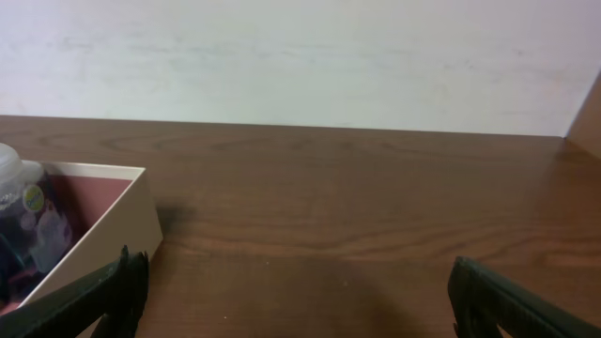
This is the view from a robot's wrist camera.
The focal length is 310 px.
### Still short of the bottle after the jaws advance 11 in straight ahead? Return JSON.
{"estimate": false}

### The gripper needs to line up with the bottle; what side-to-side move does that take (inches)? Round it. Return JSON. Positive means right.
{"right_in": -9}

